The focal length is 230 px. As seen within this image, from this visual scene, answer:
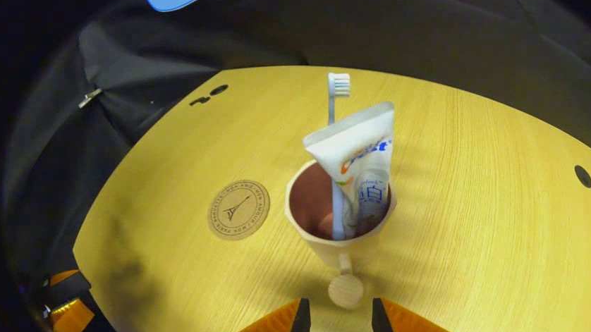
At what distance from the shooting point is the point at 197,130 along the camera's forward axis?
0.45 meters

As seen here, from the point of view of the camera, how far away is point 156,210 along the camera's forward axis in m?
0.33

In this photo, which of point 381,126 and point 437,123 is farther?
point 437,123

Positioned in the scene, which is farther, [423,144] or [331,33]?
[331,33]

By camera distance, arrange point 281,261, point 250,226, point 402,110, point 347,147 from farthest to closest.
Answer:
point 402,110 > point 250,226 > point 281,261 > point 347,147

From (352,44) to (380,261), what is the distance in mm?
434

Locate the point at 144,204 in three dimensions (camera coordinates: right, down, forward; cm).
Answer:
(-29.0, 6.3, 35.5)

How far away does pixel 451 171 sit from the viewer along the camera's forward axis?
0.765 feet

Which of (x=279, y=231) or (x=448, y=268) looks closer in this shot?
(x=448, y=268)

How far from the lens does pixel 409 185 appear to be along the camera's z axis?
0.782 feet

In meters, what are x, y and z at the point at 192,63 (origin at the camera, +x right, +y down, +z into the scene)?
(-0.355, -0.397, 0.629)

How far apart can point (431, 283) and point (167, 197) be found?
403 mm

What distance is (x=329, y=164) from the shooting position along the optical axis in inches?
3.69

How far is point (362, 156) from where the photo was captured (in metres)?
0.10

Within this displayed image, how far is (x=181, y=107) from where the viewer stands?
58.1cm

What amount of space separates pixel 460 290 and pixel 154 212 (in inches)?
17.55

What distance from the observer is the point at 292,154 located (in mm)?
323

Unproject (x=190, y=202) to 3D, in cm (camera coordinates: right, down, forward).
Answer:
(-16.5, 5.6, 32.2)

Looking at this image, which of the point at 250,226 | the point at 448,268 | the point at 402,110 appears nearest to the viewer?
the point at 448,268

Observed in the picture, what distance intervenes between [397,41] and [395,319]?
45.1 cm

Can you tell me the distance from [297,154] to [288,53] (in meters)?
0.34

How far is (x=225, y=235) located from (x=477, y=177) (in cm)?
32.9

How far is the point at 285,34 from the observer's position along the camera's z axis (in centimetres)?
43.1
